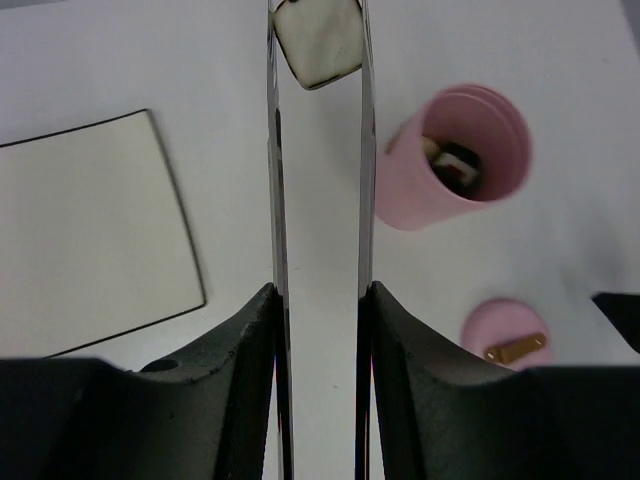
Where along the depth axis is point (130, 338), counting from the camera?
About 40.0 cm
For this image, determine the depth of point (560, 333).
About 48.6 cm
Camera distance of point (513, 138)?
About 34.3 cm
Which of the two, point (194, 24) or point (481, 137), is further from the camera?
Point (194, 24)
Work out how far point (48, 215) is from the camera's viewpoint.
About 39.3 cm
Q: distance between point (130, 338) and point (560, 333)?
About 50.2 cm
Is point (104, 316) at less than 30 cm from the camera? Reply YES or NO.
NO
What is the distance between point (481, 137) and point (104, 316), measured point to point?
About 41.4 cm
